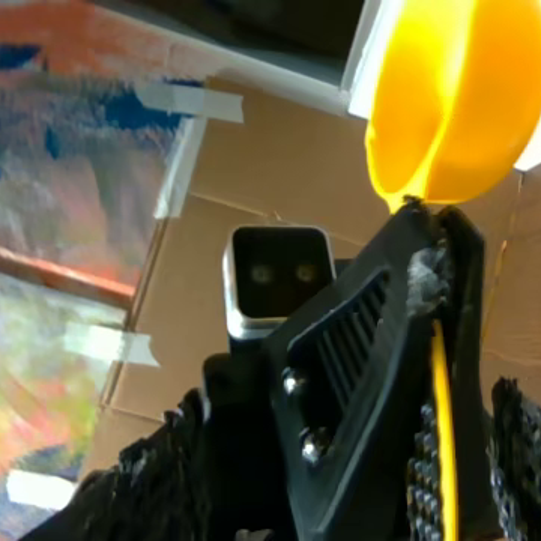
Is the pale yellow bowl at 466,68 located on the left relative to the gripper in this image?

Nope.

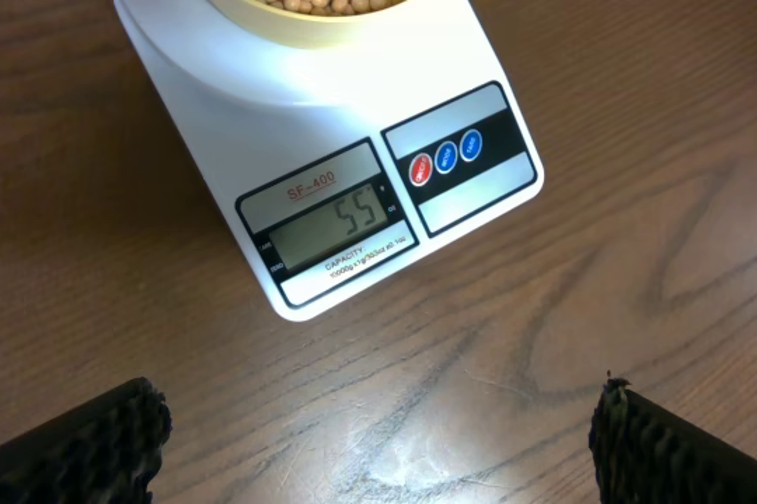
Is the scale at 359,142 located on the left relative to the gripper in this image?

Yep.

